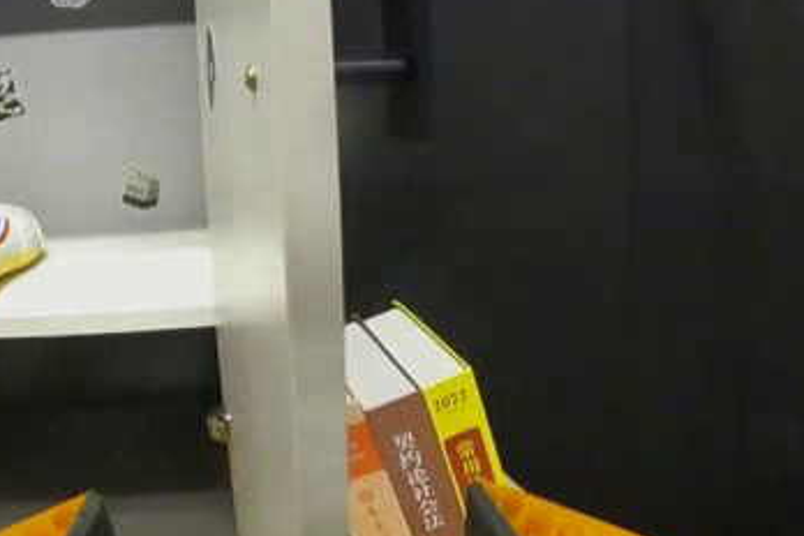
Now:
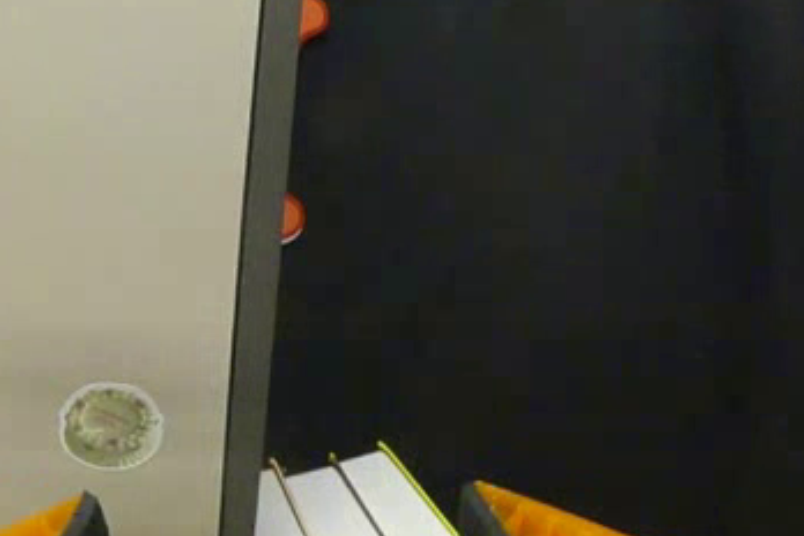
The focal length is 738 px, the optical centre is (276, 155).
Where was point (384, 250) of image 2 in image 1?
[399, 177]
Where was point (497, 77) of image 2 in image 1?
[477, 4]
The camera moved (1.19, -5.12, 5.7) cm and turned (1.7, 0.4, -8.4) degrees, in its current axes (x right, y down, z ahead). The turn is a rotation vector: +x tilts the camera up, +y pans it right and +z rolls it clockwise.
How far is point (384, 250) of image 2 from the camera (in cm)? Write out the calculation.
In image 1: (399, 177)
Lens distortion: too large to triangulate
Depth by eye ≈ 92.4 cm
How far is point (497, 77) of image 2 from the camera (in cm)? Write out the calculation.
In image 1: (477, 4)
Lens distortion: too large to triangulate
Depth by eye ≈ 96.1 cm
